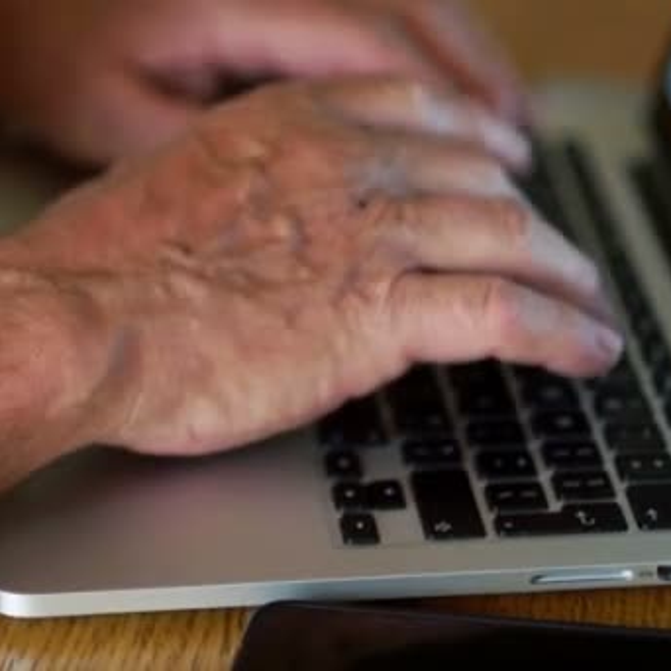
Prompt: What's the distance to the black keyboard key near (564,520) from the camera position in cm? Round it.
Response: around 71 centimeters

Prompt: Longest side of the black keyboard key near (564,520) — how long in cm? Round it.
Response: around 3 centimeters

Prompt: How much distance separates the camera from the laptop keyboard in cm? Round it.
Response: around 76 centimeters

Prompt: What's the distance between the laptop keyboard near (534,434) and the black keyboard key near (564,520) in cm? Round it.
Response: around 5 centimeters

